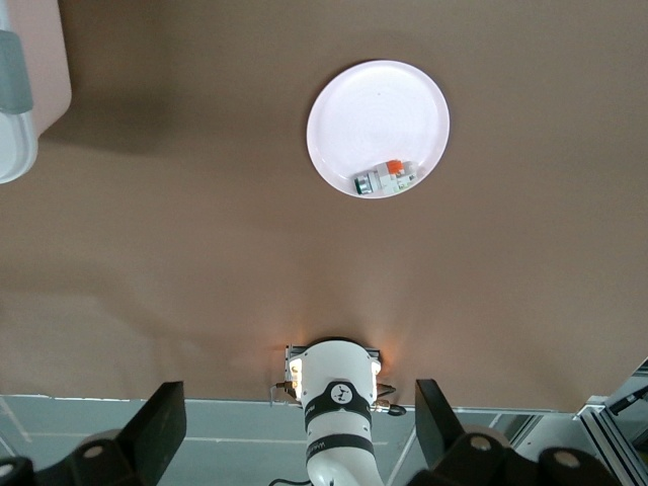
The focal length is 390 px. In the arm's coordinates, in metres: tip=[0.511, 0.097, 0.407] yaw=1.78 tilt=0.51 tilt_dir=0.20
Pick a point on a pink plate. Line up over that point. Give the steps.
Pink plate: pixel (378, 111)
Going straight down, the gripper lands at: (315, 105)
Offset right in the image ≈ 0.080 m
Offset up in the image ≈ -0.013 m
Image right, in the arm's axes = (cos(yaw), sin(yaw)) = (cos(1.78), sin(1.78)) = (-0.208, 0.978)
Image up, in the arm's axes = (-sin(yaw), cos(yaw)) = (-0.978, -0.208)
Move = offset right * image right + offset up * image up = 0.080 * (-0.208, 0.978) + (-0.013) * (-0.978, -0.208) = (-0.004, 0.081) m
Target = tip + move = (0.511, 0.097) + (-0.004, 0.081) = (0.507, 0.178) m
Length of the move = sqrt((-0.004)^2 + 0.081^2) = 0.081 m
Lined up before the move (within 0.02 m)? 0.081 >= 0.02, so no
